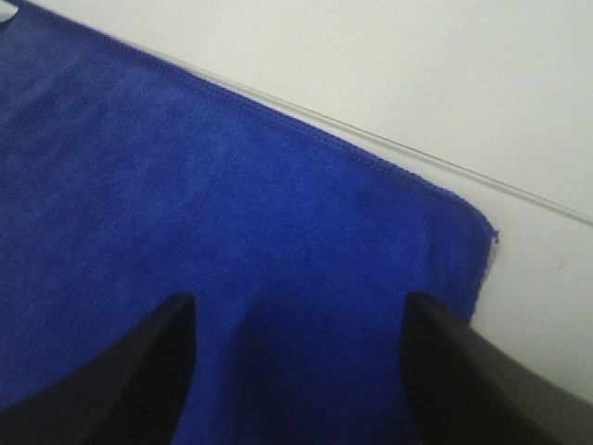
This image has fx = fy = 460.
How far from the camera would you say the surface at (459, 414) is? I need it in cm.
8.6 cm
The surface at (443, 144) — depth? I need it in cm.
17.6 cm
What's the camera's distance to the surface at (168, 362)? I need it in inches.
3.9 in
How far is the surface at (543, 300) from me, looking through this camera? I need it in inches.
5.7 in
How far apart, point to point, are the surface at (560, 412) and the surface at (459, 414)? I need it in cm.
2.1 cm
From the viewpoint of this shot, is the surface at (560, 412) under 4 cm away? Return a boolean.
false
